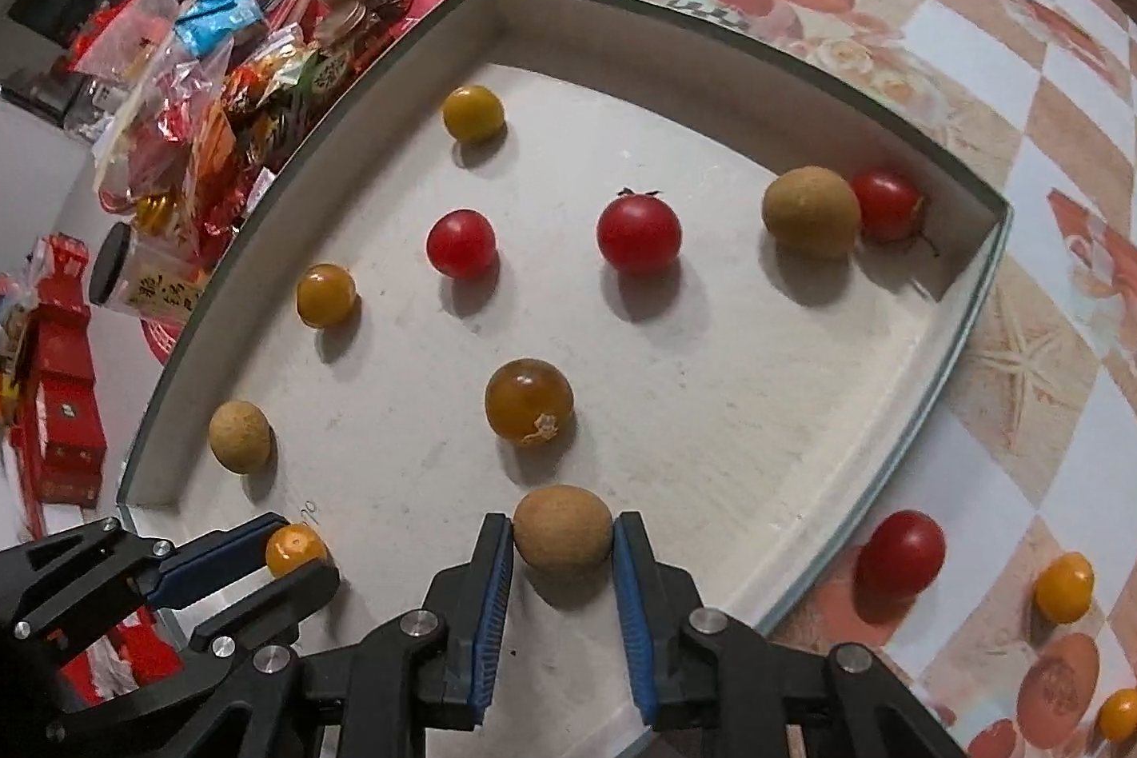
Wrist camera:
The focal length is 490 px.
If the red tomato located at (900, 552) and the tan longan swapped places, would the red tomato located at (900, 552) end up farther right in the picture?
a) no b) yes
Answer:
a
If I exchange the positions of the amber fruit located at (528, 402) and the orange fruit located at (326, 295), which way does the orange fruit located at (326, 295) travel in this photo, right or left?
a) right b) left
Answer:
a
If this photo were printed on clear film and viewed from the back, would the red tomato located at (900, 552) be on the right or left of the tan longan?
a) right b) left
Answer:
b
Reading the photo row by row from the top, which of the yellow fruit located at (472, 113) or the orange fruit located at (326, 295) would you reach first?
a) the yellow fruit b) the orange fruit
Answer:
a
If the orange fruit located at (326, 295) and the amber fruit located at (528, 402) swapped places, which way would the orange fruit located at (326, 295) have to move across the image, right or left?
a) right b) left
Answer:
a
